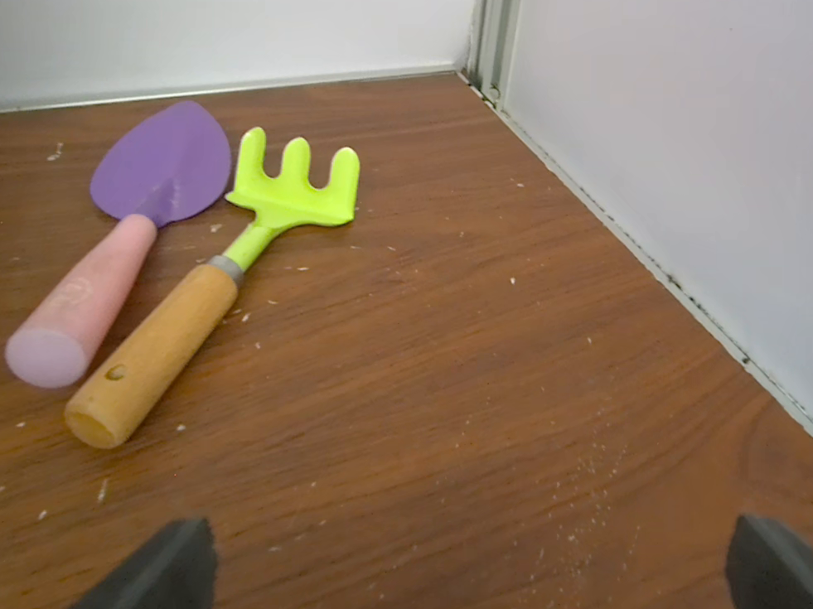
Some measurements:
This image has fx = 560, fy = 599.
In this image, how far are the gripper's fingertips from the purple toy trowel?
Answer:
32.0 centimetres
